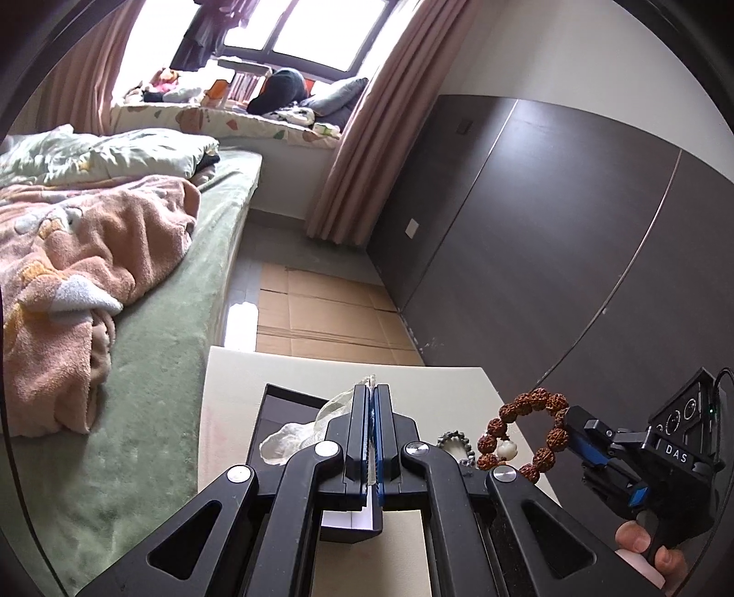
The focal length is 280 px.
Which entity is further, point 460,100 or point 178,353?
point 460,100

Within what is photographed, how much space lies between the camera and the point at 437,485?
0.199 ft

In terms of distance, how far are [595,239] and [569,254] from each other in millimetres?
95

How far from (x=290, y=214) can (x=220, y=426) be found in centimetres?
160.8

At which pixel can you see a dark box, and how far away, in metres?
[280,413], 0.232 metres

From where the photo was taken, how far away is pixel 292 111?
1361mm

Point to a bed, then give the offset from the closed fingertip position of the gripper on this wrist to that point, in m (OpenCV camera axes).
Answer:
(175, 368), offset (-0.205, 0.016, 0.114)

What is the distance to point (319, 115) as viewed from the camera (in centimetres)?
138.1

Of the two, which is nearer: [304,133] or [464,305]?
[464,305]

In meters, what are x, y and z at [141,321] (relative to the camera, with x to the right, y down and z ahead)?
(-0.273, 0.002, 0.257)

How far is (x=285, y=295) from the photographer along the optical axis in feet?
3.801

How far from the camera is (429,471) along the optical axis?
2.63 inches

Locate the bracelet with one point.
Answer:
[523, 436]

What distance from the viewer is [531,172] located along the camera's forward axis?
2.452 feet

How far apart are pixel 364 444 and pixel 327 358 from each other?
2.991ft

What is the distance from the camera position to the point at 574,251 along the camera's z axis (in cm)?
61.6

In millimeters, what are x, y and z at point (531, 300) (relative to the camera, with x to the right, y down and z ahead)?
(482, -57, 740)

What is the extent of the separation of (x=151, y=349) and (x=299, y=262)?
1209mm

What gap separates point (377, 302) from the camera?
1404 millimetres
